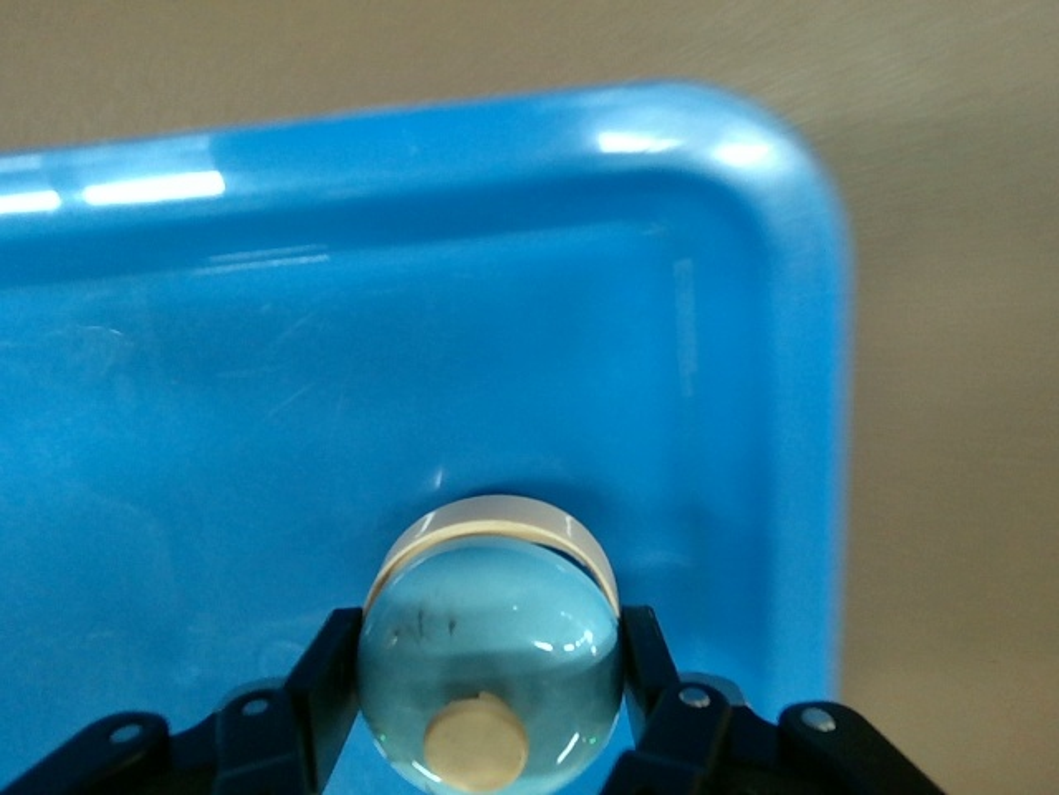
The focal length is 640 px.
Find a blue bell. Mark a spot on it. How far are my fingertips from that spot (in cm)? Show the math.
Where the fingertips would meet: at (491, 633), depth ≈ 16.4 cm
Blue bell: at (488, 663), depth ≈ 12.1 cm
Ahead = object depth - fingertip depth = 12.1 - 16.4 = -4.3 cm
Right of the fingertips ≈ 0.2 cm
Down from the fingertips ≈ -1.0 cm
Total distance = √(ahead² + right² + down²) = √((-4.3)² + 0.2² + (-1.0)²) = 4.4 cm
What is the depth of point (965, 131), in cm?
14.2
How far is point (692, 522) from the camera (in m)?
0.16
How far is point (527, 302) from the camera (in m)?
0.15
